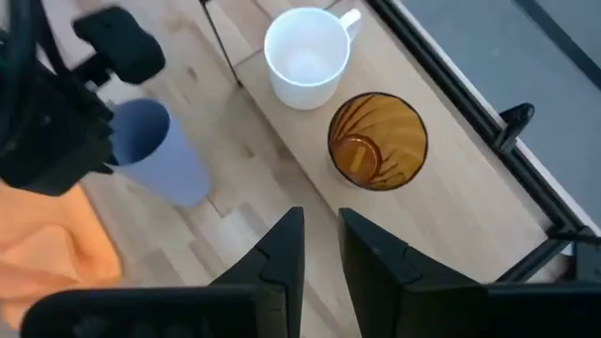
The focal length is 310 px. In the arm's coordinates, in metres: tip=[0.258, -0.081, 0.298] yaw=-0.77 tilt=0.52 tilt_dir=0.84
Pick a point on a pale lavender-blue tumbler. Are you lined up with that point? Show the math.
Pale lavender-blue tumbler: pixel (154, 154)
Spot straight below the gripper: (311, 219)
Error right in the image ≈ -0.143 m
Error up in the image ≈ 0.057 m
Image right, in the arm's axes = (cos(yaw), sin(yaw)) = (cos(-0.77), sin(-0.77)) = (0.718, -0.696)
Image up, in the arm's axes = (-sin(yaw), cos(yaw)) = (0.696, 0.718)
Move = error right × image right + error up × image up = -0.143 × (0.718, -0.696) + 0.057 × (0.696, 0.718) = (-0.063, 0.140) m
Goal = tip + move = (0.258, -0.081) + (-0.063, 0.140) = (0.195, 0.059) m
Distance to move = √((-0.063)² + 0.140²) = 0.154 m
Lined up (within 0.02 m)? 0.154 ≥ 0.02, so no
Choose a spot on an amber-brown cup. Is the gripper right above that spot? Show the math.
Amber-brown cup: pixel (377, 141)
Spot straight below the gripper: (311, 219)
Error right in the image ≈ 0.079 m
Error up in the image ≈ 0.093 m
Image right, in the arm's axes = (cos(yaw), sin(yaw)) = (cos(-0.77), sin(-0.77)) = (0.718, -0.696)
Image up, in the arm's axes = (-sin(yaw), cos(yaw)) = (0.696, 0.718)
Move = error right × image right + error up × image up = 0.079 × (0.718, -0.696) + 0.093 × (0.696, 0.718) = (0.121, 0.012) m
Goal = tip + move = (0.258, -0.081) + (0.121, 0.012) = (0.379, -0.069) m
Distance to move = √(0.121² + 0.012²) = 0.122 m
Lined up (within 0.02 m)? 0.122 ≥ 0.02, so no
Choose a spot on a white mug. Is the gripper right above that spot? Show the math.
White mug: pixel (302, 56)
Spot straight below the gripper: (311, 219)
Error right in the image ≈ -0.012 m
Error up in the image ≈ 0.199 m
Image right, in the arm's axes = (cos(yaw), sin(yaw)) = (cos(-0.77), sin(-0.77)) = (0.718, -0.696)
Image up, in the arm's axes = (-sin(yaw), cos(yaw)) = (0.696, 0.718)
Move = error right × image right + error up × image up = -0.012 × (0.718, -0.696) + 0.199 × (0.696, 0.718) = (0.130, 0.151) m
Goal = tip + move = (0.258, -0.081) + (0.130, 0.151) = (0.388, 0.070) m
Distance to move = √(0.130² + 0.151²) = 0.199 m
Lined up (within 0.02 m)? 0.199 ≥ 0.02, so no
